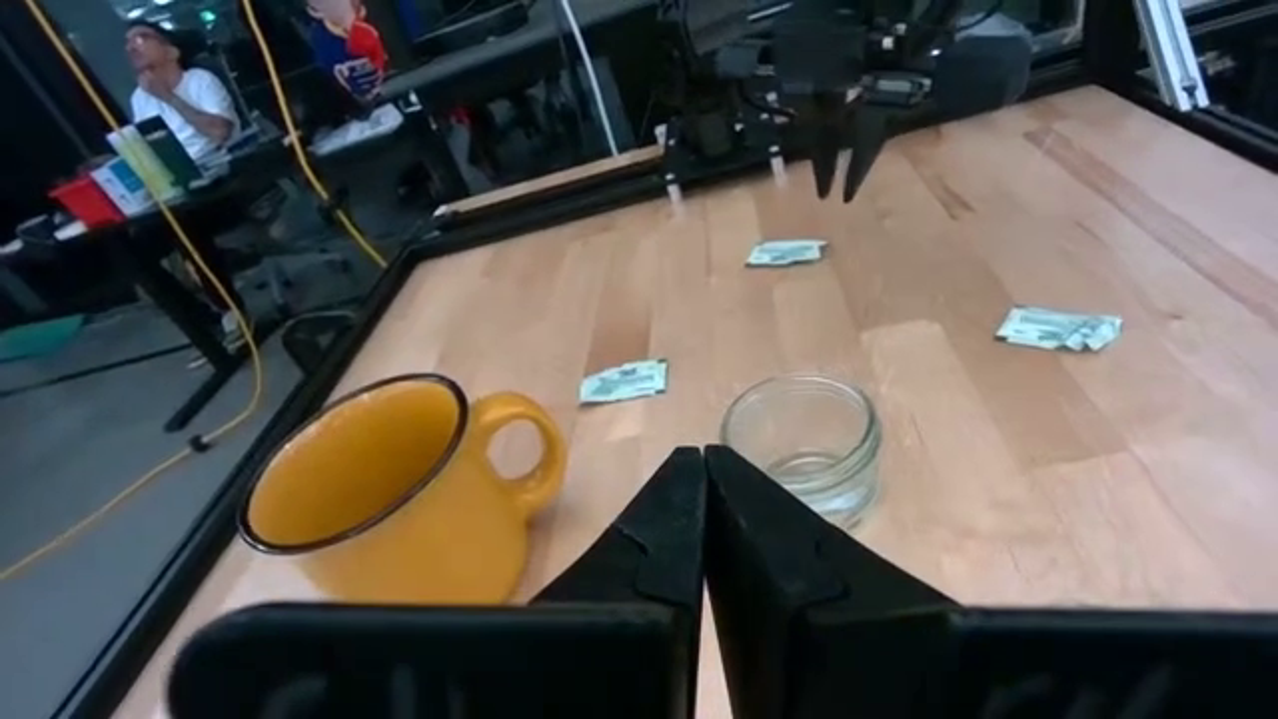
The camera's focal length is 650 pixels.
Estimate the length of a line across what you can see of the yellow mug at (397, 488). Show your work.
Physical span ≈ 13.2 cm
Edges: (271, 458), (527, 520)
Span in pixels = √((527 − 271)² + (520 − 458)²) = 263 px
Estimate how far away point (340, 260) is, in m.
3.340
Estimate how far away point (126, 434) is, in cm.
271.1
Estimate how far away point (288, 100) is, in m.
1.965
